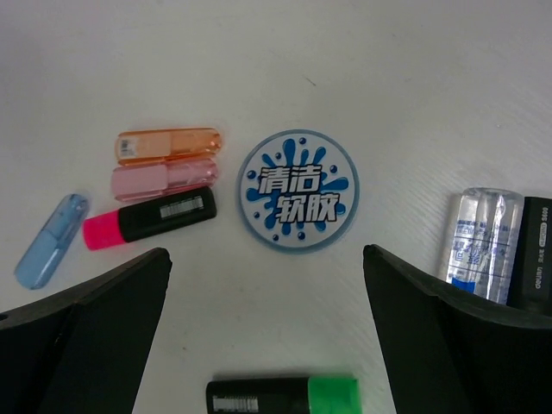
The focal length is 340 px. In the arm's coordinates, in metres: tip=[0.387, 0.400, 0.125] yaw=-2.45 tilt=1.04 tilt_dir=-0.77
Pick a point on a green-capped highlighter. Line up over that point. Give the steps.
Green-capped highlighter: at (311, 394)
Going straight down, the gripper lands at: (296, 256)
Error right in the image ≈ 0.010 m
Error up in the image ≈ -0.087 m
Image right, in the arm's axes = (cos(yaw), sin(yaw)) = (cos(-2.45), sin(-2.45)) = (-0.770, -0.638)
Image up, in the arm's axes = (-sin(yaw), cos(yaw)) = (0.638, -0.770)
Move = error right · image right + error up · image up = 0.010 · (-0.770, -0.638) + (-0.087) · (0.638, -0.770) = (-0.063, 0.061) m
Target = tip + move = (0.387, 0.400) + (-0.063, 0.061) = (0.324, 0.461) m
Distance to move = √((-0.063)² + 0.061²) = 0.088 m
Lined up before the move (within 0.02 m)? 0.088 ≥ 0.02, so no
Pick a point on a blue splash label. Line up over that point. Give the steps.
Blue splash label: at (297, 178)
Going straight down, the gripper lands at: (296, 256)
Error right in the image ≈ 0.012 m
Error up in the image ≈ 0.038 m
Image right, in the arm's axes = (cos(yaw), sin(yaw)) = (cos(-2.45), sin(-2.45)) = (-0.770, -0.638)
Image up, in the arm's axes = (-sin(yaw), cos(yaw)) = (0.638, -0.770)
Move = error right · image right + error up · image up = 0.012 · (-0.770, -0.638) + 0.038 · (0.638, -0.770) = (0.015, -0.037) m
Target = tip + move = (0.387, 0.400) + (0.015, -0.037) = (0.402, 0.363) m
Distance to move = √(0.015² + (-0.037)²) = 0.040 m
Lined up before the move (within 0.02 m)? 0.040 ≥ 0.02, so no
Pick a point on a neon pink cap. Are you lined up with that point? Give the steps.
Neon pink cap: at (100, 228)
Going straight down, the gripper lands at: (296, 256)
Error right in the image ≈ -0.148 m
Error up in the image ≈ 0.023 m
Image right, in the arm's axes = (cos(yaw), sin(yaw)) = (cos(-2.45), sin(-2.45)) = (-0.770, -0.638)
Image up, in the arm's axes = (-sin(yaw), cos(yaw)) = (0.638, -0.770)
Move = error right · image right + error up · image up = -0.148 · (-0.770, -0.638) + 0.023 · (0.638, -0.770) = (0.129, 0.077) m
Target = tip + move = (0.387, 0.400) + (0.129, 0.077) = (0.516, 0.477) m
Distance to move = √(0.129² + 0.077²) = 0.150 m
Lined up (within 0.02 m)? 0.150 ≥ 0.02, so no
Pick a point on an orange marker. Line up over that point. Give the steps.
Orange marker: at (136, 147)
Going straight down, the gripper lands at: (296, 256)
Error right in the image ≈ -0.119 m
Error up in the image ≈ 0.085 m
Image right, in the arm's axes = (cos(yaw), sin(yaw)) = (cos(-2.45), sin(-2.45)) = (-0.770, -0.638)
Image up, in the arm's axes = (-sin(yaw), cos(yaw)) = (0.638, -0.770)
Move = error right · image right + error up · image up = -0.119 · (-0.770, -0.638) + 0.085 · (0.638, -0.770) = (0.146, 0.010) m
Target = tip + move = (0.387, 0.400) + (0.146, 0.010) = (0.533, 0.410) m
Distance to move = √(0.146² + 0.010²) = 0.146 m
Lined up before the move (within 0.02 m)? 0.146 ≥ 0.02, so no
